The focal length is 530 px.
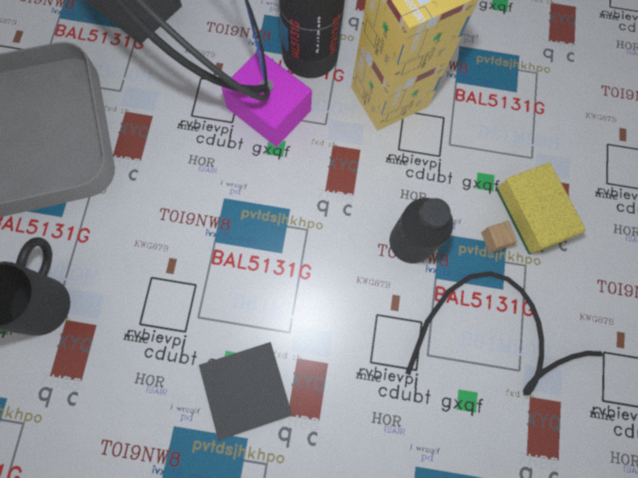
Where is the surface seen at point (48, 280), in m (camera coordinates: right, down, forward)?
(-0.297, 0.045, 0.577)

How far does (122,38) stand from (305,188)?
1.065 ft

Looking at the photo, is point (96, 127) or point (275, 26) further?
point (275, 26)

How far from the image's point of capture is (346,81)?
27.59 inches

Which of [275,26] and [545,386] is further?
[275,26]

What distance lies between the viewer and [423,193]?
664 millimetres

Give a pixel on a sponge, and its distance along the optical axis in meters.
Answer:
(540,208), 0.623 meters

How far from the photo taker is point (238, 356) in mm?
602

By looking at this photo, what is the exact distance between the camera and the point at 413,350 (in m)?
0.610

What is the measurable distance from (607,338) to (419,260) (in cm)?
24.2

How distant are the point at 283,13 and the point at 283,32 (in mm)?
37

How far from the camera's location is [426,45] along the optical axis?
0.531m

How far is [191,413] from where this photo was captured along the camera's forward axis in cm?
58.7

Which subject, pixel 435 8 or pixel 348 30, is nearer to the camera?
pixel 435 8

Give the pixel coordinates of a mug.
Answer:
(44, 294)

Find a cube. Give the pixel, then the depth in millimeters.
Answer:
(498,237), 624 millimeters

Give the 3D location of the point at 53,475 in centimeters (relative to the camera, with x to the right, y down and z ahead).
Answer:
(-28.6, 25.4, 56.6)

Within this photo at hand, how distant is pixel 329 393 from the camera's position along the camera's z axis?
59.7 centimetres

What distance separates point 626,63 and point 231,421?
0.698 metres

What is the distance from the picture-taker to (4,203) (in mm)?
604
